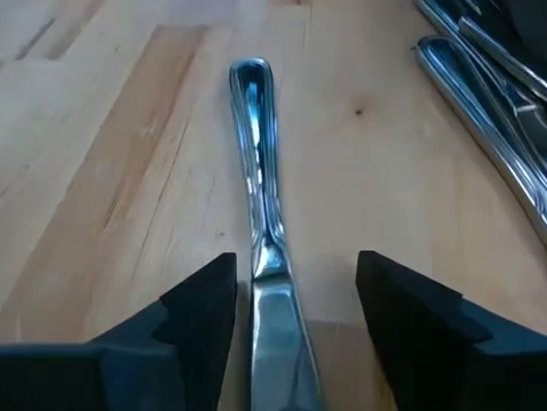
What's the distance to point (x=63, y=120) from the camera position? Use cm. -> The range from the camera to point (x=63, y=120) is 16.4 centimeters.
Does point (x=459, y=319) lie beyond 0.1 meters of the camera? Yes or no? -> no
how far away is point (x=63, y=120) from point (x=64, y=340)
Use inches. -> Point (x=64, y=340) and point (x=63, y=120) are 4.0 inches apart.
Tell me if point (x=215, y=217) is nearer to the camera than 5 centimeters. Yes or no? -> no
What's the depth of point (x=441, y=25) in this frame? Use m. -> From the lens, point (x=441, y=25) is about 0.185 meters away.
